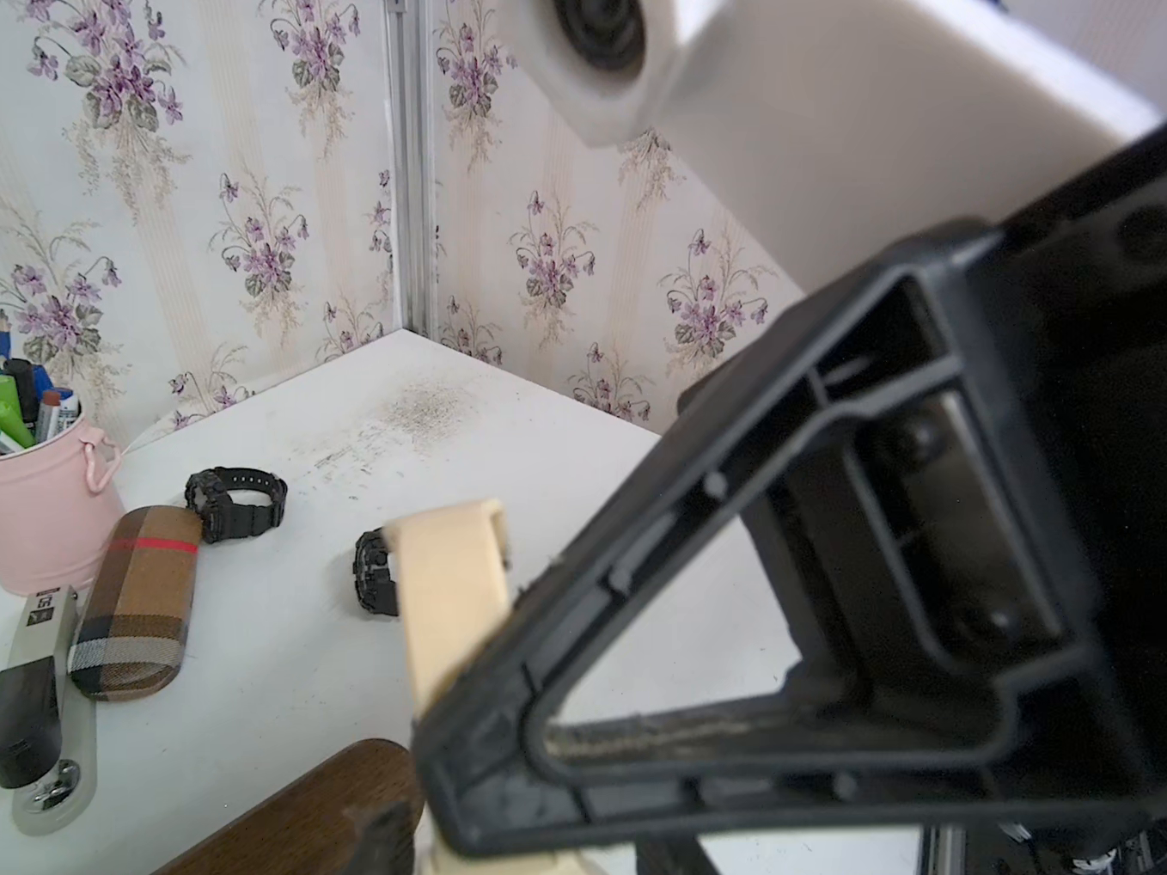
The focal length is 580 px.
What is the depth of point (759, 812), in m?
0.066
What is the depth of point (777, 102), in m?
0.090
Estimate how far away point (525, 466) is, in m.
0.607
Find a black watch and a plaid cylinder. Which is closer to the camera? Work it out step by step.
Black watch: at (227, 517), depth ≈ 46.2 cm
Plaid cylinder: at (130, 639), depth ≈ 36.9 cm
Comparison: 36.9 < 46.2
Closer to the camera: plaid cylinder
